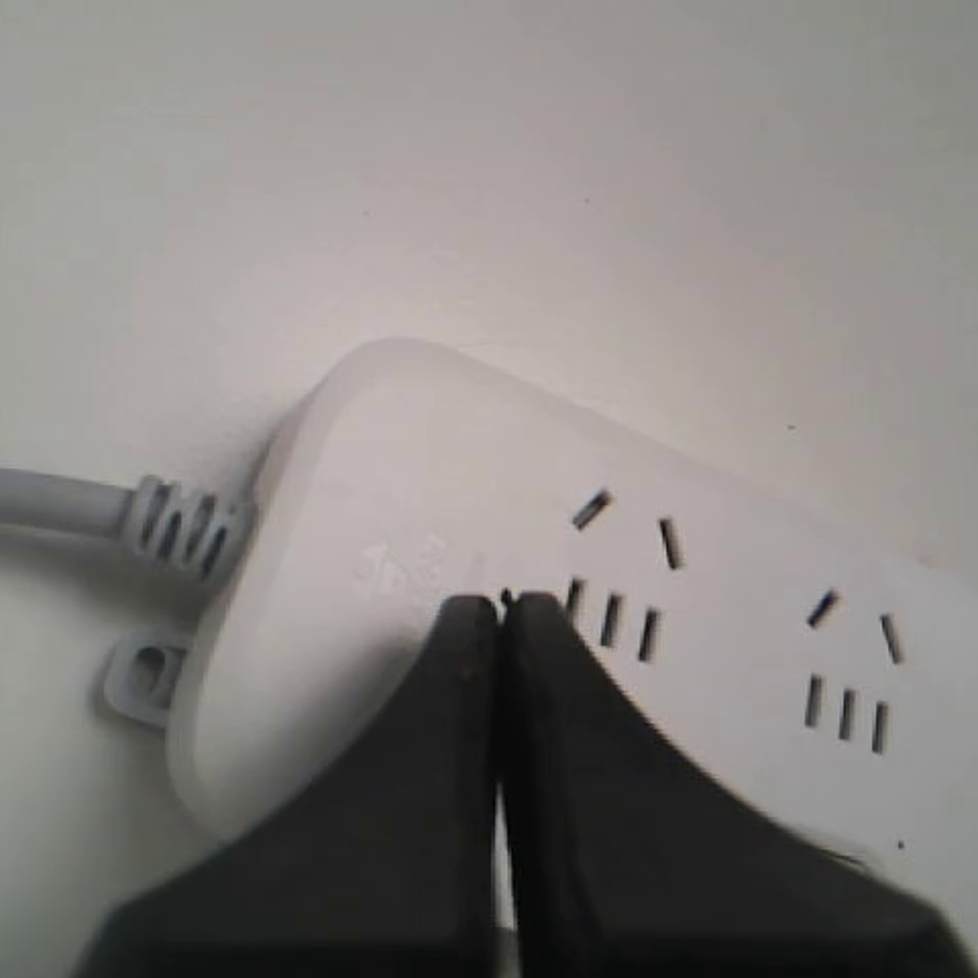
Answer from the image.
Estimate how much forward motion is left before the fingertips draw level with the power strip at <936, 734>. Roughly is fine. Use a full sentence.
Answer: Ignoring sideways offset, the power strip at <936, 734> is ahead of the fingertips along the approach axis by 3 cm.
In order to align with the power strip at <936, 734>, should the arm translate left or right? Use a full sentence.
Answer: The power strip at <936, 734> is positioned to the gripper's right.
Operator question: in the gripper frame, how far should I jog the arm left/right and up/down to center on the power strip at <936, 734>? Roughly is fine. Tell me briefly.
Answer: It's 7 cm to the right and 3 cm down.
